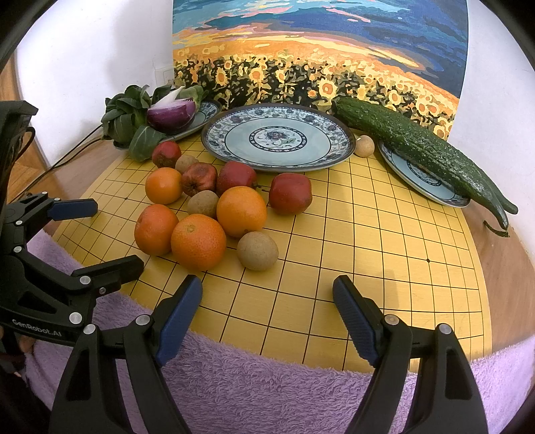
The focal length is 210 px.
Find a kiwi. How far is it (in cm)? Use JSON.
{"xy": [257, 247], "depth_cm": 11.7}
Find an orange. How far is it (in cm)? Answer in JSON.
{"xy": [197, 238], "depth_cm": 10.8}
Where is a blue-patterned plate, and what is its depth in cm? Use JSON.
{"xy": [272, 138], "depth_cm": 22.6}
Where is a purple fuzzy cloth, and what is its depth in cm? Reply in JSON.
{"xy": [229, 389], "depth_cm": 7.9}
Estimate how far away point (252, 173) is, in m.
0.15
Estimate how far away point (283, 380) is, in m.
0.08
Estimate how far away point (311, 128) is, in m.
0.25
